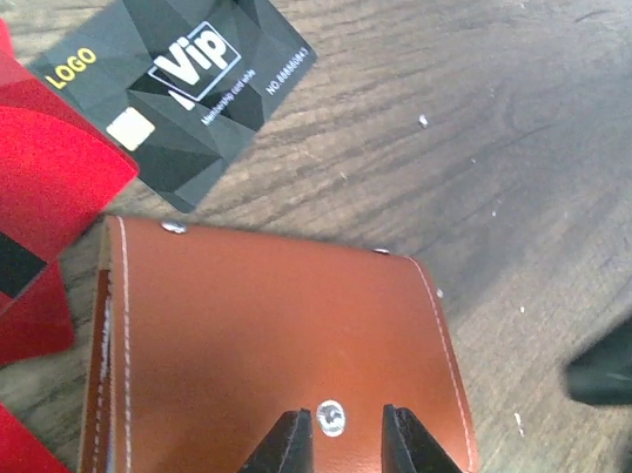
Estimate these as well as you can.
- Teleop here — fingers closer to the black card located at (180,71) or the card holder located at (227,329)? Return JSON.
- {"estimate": "card holder"}
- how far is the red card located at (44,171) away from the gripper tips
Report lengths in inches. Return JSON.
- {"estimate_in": 3.9}
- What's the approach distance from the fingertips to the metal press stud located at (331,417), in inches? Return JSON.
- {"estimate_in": 0.9}
